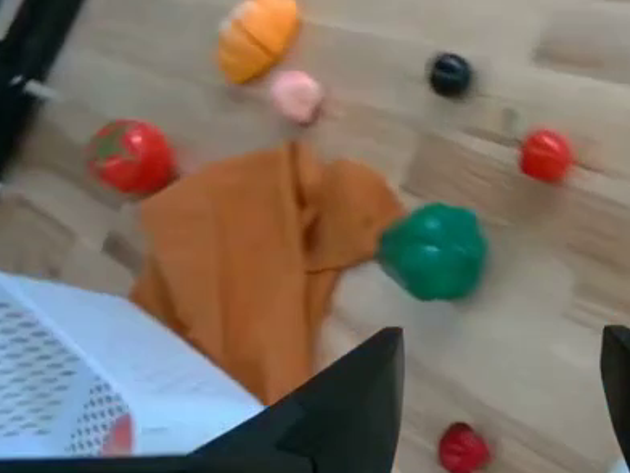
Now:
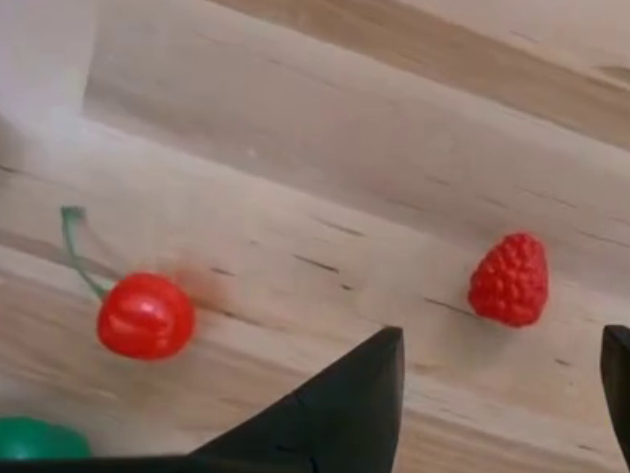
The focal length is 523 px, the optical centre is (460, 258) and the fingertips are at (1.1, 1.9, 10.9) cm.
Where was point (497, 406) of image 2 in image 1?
out of view
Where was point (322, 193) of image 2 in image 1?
out of view
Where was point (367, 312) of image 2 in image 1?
out of view
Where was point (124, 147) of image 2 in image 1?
[548, 78]
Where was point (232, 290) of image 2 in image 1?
[595, 153]
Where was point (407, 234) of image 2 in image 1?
out of view
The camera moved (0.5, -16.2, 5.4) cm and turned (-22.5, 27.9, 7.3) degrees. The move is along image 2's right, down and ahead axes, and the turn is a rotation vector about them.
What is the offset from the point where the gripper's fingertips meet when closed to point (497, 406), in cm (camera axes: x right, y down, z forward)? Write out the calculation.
Match in image 1: out of view, so can't triangulate
Depth ≈ 17.7 cm
Right of the camera = (x − centre x) × depth / focal length = (497 − 460) × 17.7 / 523 = 1.3 cm
Down from the camera = (y − centre y) × depth / focal length = (406 − 258) × 17.7 / 523 = 5.0 cm
From the fingertips = (right, down, depth) − fingertips = (1.3, 5.0, 17.7) − (1.1, 1.9, 10.9) = (0.2, 3.1, 6.8) cm
Is that point where the fingertips would close? no
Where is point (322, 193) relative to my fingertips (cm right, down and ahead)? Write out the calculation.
Match in image 1: out of view, so can't triangulate
Depth ≈ 16.2 cm
Right of the camera = (x − centre x) × depth / focal length = (322 − 460) × 16.2 / 523 = -4.3 cm
Down from the camera = (y − centre y) × depth / focal length = (193 − 258) × 16.2 / 523 = -2.0 cm
From the fingertips = (right, down, depth) − fingertips = (-4.3, -2.0, 16.2) − (1.1, 1.9, 10.9) = (-5.4, -3.9, 5.3) cm
Is that point where the fingertips would close? no
